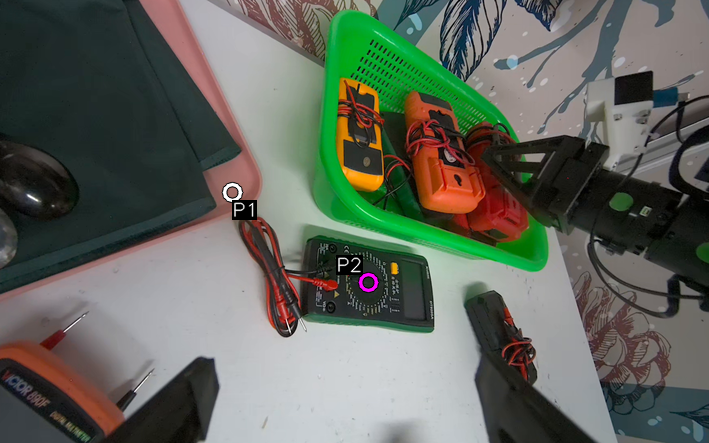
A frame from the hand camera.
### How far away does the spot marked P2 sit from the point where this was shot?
Approximately 29.6cm.

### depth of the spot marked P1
Roughly 27.0cm from the viewpoint.

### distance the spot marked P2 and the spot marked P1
Close to 16.4cm.

